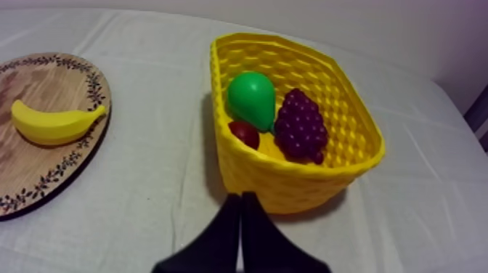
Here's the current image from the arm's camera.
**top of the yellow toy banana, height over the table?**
about 38 millimetres

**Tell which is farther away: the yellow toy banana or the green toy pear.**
the green toy pear

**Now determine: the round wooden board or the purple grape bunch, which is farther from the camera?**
the purple grape bunch

